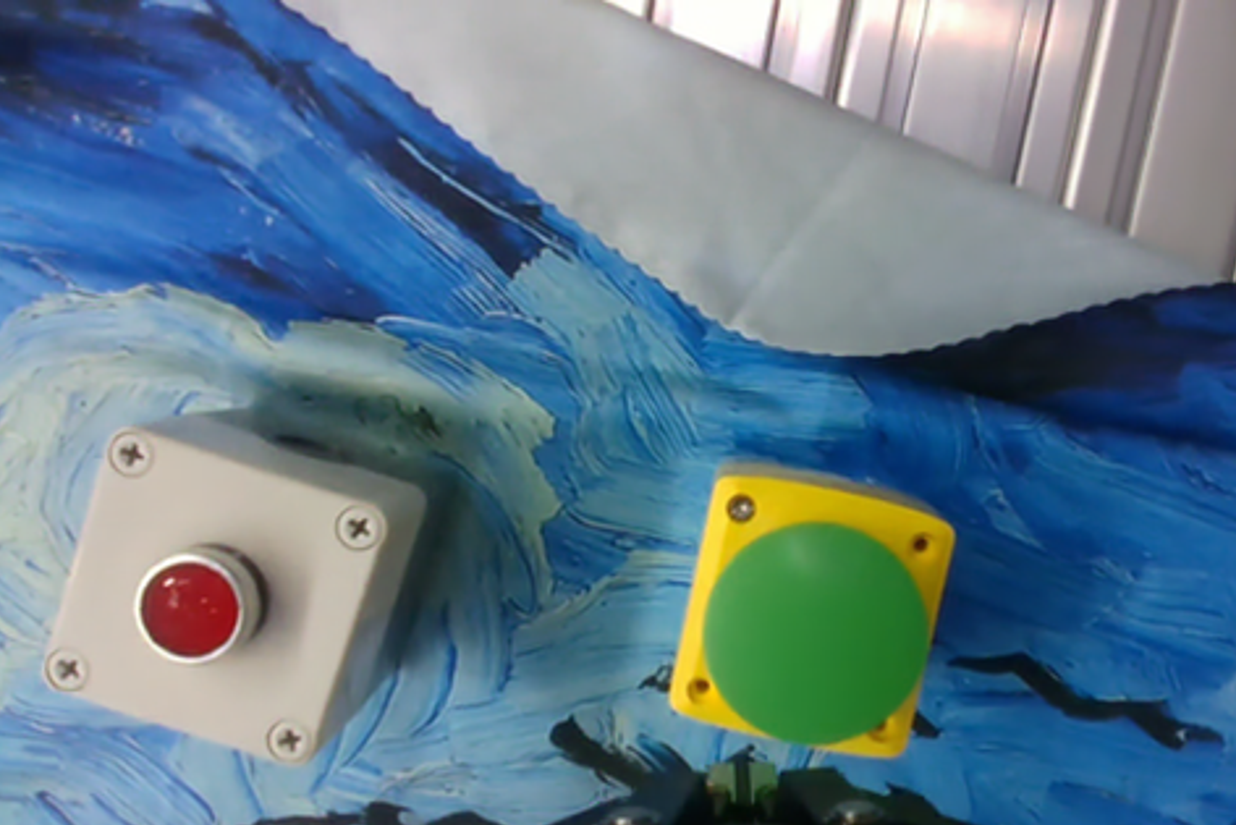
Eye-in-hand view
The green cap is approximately 6cm in width.
